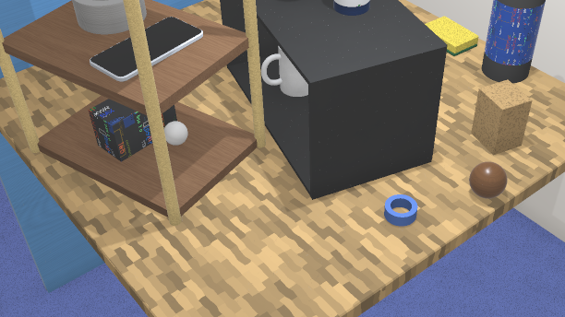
Of the two, the sponge at pixel (x=453, y=35) and the box at pixel (x=500, y=116), the one nearest the camera is the box.
Of the two, the phone at pixel (x=160, y=45) and the surface at (x=272, y=136), the one nearest the camera is the phone at pixel (x=160, y=45).
The surface at (x=497, y=119) is at a depth of 114cm.
